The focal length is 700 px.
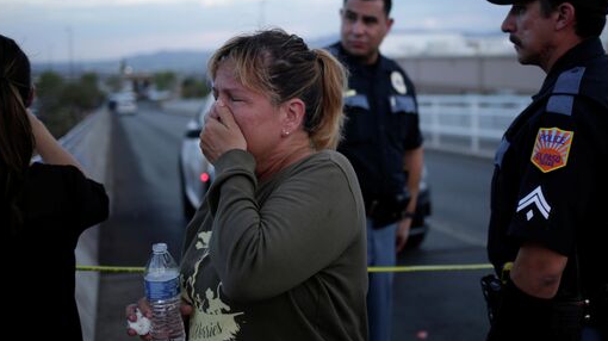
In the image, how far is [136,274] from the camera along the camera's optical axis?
7.03m

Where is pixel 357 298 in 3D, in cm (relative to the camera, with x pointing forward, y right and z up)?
(204, 15, -37)

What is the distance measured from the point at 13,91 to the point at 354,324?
1211 mm

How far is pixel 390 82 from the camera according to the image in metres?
4.16

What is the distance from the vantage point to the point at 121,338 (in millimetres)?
5335

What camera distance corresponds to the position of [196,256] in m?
2.18

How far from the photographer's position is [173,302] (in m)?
2.09

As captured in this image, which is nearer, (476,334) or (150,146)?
(476,334)

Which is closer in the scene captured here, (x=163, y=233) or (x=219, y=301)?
(x=219, y=301)

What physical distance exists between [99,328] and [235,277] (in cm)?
414

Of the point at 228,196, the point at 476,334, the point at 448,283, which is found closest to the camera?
the point at 228,196

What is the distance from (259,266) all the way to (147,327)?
2.20 feet

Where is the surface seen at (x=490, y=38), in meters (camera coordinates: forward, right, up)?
(57.65, 15.39, 10.87)

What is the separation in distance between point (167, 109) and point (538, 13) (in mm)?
75191

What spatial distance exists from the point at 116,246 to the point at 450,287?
13.3 ft

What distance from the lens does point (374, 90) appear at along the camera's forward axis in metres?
4.08

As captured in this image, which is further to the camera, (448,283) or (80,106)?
(80,106)

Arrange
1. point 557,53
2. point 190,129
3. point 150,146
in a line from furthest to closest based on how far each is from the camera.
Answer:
point 150,146 → point 190,129 → point 557,53

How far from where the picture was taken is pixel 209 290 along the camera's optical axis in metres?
2.00

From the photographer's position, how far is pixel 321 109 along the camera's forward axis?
2.13 m

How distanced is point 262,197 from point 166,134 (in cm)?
3024

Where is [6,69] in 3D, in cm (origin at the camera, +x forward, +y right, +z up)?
(203, -87, 29)

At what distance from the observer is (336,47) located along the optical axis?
14.0 feet
